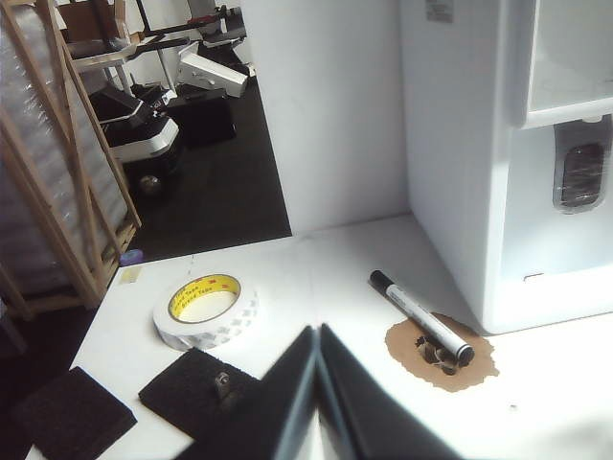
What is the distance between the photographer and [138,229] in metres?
2.18

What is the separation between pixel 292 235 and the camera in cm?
63.9

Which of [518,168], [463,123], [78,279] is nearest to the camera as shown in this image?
[518,168]

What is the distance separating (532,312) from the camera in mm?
418

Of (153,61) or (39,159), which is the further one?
(153,61)

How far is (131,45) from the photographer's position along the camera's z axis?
2183 mm

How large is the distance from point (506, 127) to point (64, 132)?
1605 millimetres

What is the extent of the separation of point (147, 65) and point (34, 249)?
2063 mm

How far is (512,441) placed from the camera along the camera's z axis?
0.34 m

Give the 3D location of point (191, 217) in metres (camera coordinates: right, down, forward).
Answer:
(-0.625, -0.072, 2.195)

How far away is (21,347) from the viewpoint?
5.075 ft

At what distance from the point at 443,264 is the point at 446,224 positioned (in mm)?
68

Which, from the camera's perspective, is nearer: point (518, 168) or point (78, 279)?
point (518, 168)

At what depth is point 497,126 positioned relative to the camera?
322 mm

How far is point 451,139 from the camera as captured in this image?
0.41 meters

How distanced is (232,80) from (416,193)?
8.654 ft

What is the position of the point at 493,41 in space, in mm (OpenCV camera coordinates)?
(123, -130, 300)

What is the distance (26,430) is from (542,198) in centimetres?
51.7

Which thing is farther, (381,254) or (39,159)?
(39,159)

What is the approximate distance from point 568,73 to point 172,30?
296.4cm

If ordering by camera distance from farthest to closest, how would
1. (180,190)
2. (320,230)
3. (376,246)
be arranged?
(180,190), (320,230), (376,246)

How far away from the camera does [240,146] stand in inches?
113.52

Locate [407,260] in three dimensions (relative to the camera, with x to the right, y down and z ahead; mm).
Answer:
(116, 36, 542)
